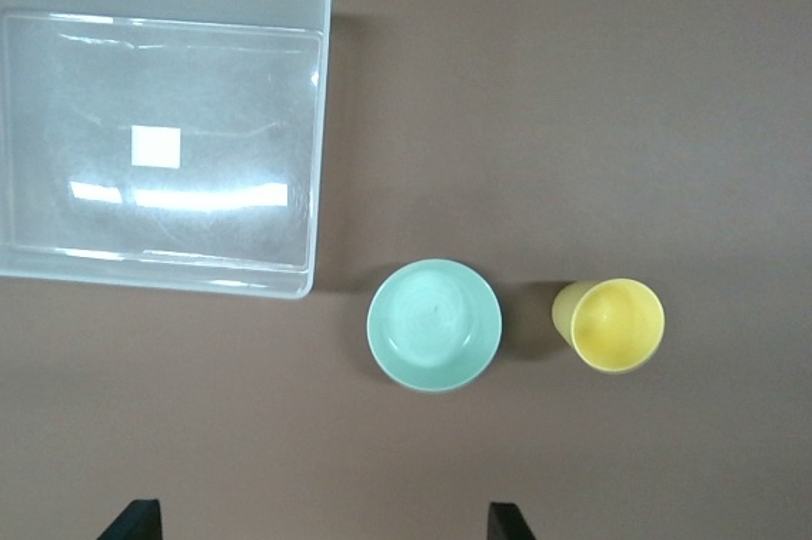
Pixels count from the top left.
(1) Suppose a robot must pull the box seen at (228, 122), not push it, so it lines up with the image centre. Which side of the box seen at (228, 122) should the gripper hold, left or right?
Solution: right
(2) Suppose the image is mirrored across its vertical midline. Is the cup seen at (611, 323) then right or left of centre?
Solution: left
